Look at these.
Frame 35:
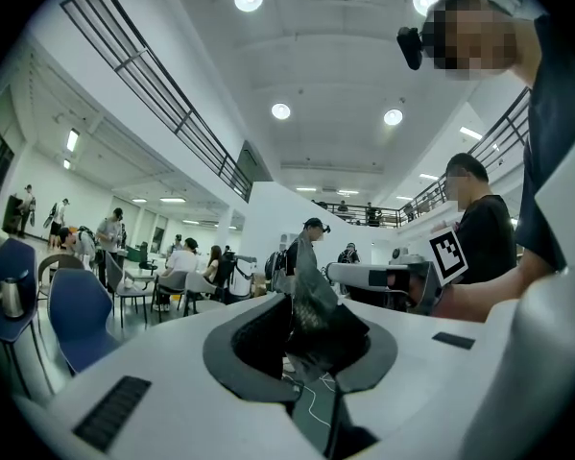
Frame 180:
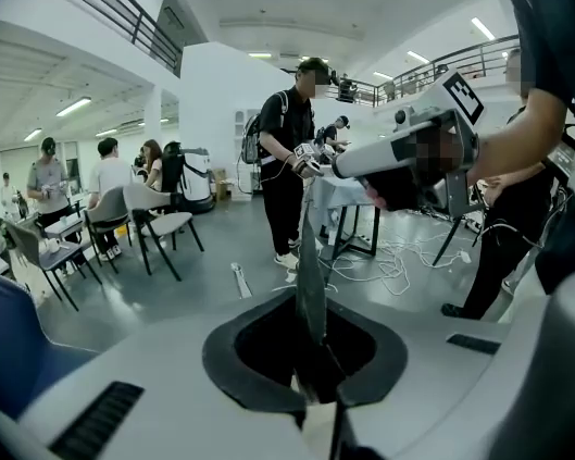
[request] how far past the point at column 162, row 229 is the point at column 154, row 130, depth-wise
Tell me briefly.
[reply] Close to 1.11 m.
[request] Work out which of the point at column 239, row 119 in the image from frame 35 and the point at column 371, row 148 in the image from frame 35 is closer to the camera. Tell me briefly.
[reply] The closer one is the point at column 239, row 119 in the image from frame 35.
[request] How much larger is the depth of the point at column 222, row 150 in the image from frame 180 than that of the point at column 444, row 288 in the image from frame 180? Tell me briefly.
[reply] 2.26 m behind.
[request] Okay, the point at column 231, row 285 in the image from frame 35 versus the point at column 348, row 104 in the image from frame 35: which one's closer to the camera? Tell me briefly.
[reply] The point at column 231, row 285 in the image from frame 35 is nearer the lens.
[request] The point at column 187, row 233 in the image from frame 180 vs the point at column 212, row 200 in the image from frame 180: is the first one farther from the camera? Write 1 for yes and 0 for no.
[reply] 0
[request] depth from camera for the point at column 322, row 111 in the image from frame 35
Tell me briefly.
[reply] 4.07 m from the camera.
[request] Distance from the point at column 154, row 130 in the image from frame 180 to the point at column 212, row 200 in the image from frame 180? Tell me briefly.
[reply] Somewhere around 1.80 m.
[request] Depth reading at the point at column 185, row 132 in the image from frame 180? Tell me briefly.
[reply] That's 3.08 m.
